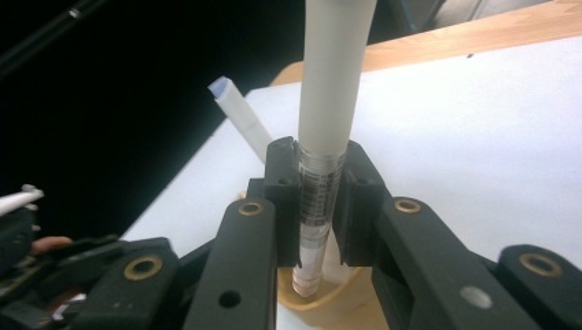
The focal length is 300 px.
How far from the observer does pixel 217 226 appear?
13.50 inches

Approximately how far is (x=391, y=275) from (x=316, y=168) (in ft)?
0.111

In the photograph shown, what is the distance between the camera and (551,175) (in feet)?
0.582

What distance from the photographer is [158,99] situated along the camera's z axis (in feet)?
3.615

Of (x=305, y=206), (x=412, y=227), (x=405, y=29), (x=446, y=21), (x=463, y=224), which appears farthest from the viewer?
(x=446, y=21)

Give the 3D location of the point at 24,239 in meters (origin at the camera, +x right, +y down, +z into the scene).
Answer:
(-0.204, 0.057, 0.227)

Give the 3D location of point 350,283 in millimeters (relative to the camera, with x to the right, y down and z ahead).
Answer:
(24, 48, 121)

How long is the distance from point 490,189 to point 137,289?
0.692 feet

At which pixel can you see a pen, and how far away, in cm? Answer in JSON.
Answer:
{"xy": [328, 117], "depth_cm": 7.4}

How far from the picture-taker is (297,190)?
0.261ft

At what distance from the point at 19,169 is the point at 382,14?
58.07 inches

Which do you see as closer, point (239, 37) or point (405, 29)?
point (239, 37)

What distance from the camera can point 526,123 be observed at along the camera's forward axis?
20.9 centimetres

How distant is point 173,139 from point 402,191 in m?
1.079

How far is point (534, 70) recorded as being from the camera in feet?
0.770

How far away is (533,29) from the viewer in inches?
11.68

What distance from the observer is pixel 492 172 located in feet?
0.654

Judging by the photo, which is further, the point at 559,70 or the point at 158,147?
the point at 158,147
